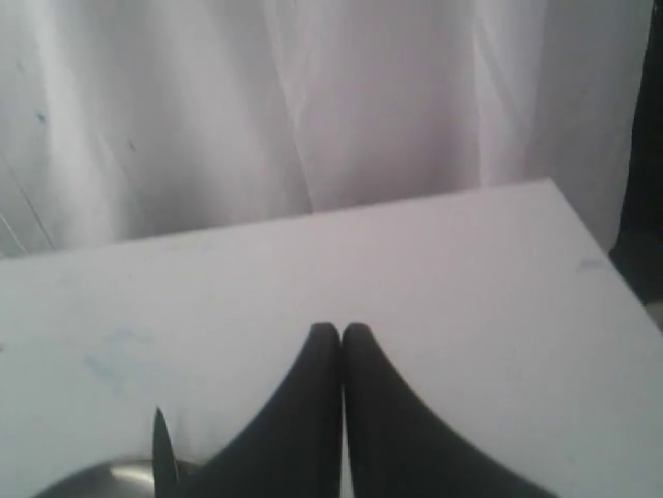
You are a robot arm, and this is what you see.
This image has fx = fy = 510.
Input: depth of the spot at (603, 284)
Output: 50.5 cm
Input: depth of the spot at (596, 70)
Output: 61.4 cm
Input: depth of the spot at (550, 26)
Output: 58.6 cm
